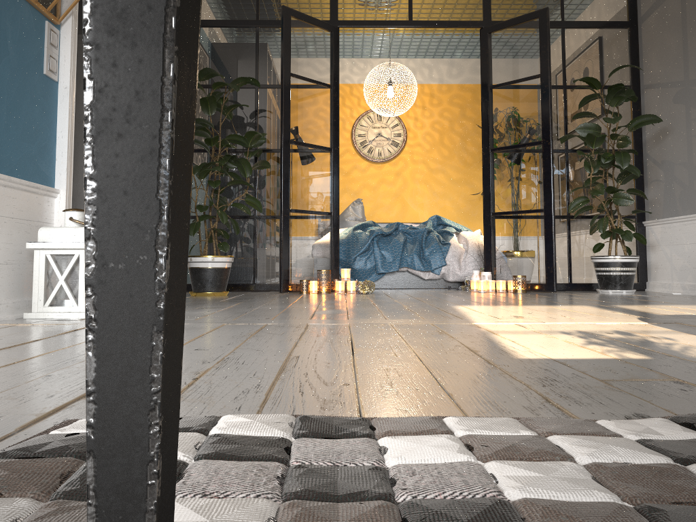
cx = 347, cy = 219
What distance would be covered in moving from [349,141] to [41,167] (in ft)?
17.6

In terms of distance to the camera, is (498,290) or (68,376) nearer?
(68,376)

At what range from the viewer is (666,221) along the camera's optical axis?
4.85 metres

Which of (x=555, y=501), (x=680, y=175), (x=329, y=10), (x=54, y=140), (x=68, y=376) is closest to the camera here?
(x=555, y=501)

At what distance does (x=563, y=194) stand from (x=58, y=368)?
15.3 feet

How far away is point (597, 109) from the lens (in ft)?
17.3

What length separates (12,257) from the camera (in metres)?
2.56

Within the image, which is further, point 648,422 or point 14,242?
point 14,242

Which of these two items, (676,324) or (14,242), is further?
(14,242)

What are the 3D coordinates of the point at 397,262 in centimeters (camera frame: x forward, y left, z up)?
(551, -45, -39)

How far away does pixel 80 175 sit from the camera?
5.41m

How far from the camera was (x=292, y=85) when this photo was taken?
4.88 metres

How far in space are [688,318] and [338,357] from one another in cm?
180

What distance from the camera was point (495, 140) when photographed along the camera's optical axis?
5.18 m

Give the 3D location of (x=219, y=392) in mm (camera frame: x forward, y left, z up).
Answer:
(1066, 228, -306)

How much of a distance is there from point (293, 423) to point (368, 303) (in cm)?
278

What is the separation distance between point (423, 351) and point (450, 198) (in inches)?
254

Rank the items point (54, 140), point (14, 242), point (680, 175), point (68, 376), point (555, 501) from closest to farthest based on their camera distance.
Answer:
point (555, 501)
point (68, 376)
point (14, 242)
point (54, 140)
point (680, 175)

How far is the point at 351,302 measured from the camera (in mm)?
3601

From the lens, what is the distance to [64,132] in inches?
117

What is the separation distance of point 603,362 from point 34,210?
2465mm

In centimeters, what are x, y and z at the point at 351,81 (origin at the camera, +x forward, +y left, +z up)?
(799, -5, 184)

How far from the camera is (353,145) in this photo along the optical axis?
26.0ft
